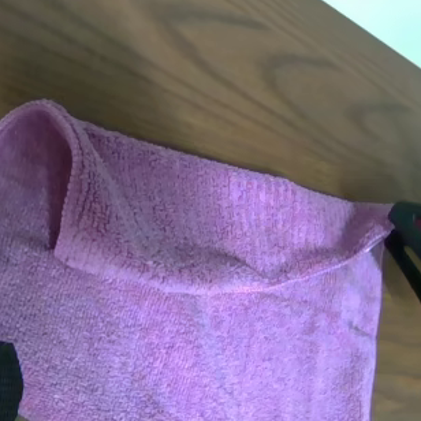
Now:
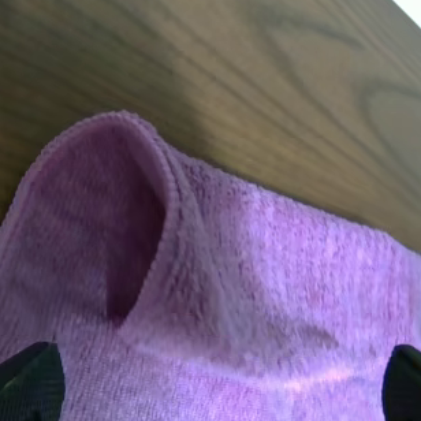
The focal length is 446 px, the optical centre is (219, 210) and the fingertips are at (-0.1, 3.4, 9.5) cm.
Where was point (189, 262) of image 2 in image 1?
[91, 196]
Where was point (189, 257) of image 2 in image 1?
[91, 192]
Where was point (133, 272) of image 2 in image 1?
[59, 212]
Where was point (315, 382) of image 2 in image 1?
[226, 293]
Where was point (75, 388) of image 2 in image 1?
[26, 293]
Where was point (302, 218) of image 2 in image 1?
[206, 170]
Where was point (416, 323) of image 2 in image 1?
[324, 250]
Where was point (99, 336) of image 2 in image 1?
[42, 259]
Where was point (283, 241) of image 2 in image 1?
[191, 188]
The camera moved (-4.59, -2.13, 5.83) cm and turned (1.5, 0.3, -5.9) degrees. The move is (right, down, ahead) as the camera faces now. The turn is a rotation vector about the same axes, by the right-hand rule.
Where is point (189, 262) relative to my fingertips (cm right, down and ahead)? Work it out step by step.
Match in image 1: (91, 196)
Lens distortion: small
Corrected for the turn = (91, 196) rotated by (-1.5, -0.3, 5.9) degrees = (90, 194)
Parallax in x = 90 - 189 = -99 px
Pixels from centre = 90 - 219 = -129 px
Depth = (focal length * move right - pixels from centre * move ahead) / parallax = (446 * (-4.59) - (-129) * 5.83) / (-99) = (-2047.14 - (-752.07)) / (-99) = -1295.07 / (-99) = 13.1 cm
Right of the camera = (x - centre x) * depth / focal length = (189 - 219) * 13.1 / 446 = -0.9 cm
Down from the camera = (y - centre y) * depth / focal length = (262 - 210) * 13.1 / 446 = 1.5 cm
Offset = (right, down, depth) - fingertips = (-0.9, 1.5, 13.1) - (-0.1, 3.4, 9.5) = (-0.8, -1.9, 3.6) cm
Between the fingers? no
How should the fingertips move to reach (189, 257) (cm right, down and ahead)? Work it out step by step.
Match in image 1: (91, 192)
Lens distortion: small
Corrected for the turn = (91, 192) rotated by (-1.5, -0.3, 5.9) degrees = (91, 190)
Parallax in x = 91 - 189 = -98 px
Pixels from centre = 91 - 219 = -128 px
Depth = (focal length * move right - pixels from centre * move ahead) / parallax = (446 * (-4.59) - (-128) * 5.83) / (-98) = (-2047.14 - (-746.24)) / (-98) = -1300.9 / (-98) = 13.3 cm
Right of the camera = (x - centre x) * depth / focal length = (189 - 219) * 13.3 / 446 = -0.9 cm
Down from the camera = (y - centre y) * depth / focal length = (257 - 210) * 13.3 / 446 = 1.4 cm
Offset = (right, down, depth) - fingertips = (-0.9, 1.4, 13.3) - (-0.1, 3.4, 9.5) = (-0.8, -2.0, 3.8) cm
Between the fingers? no
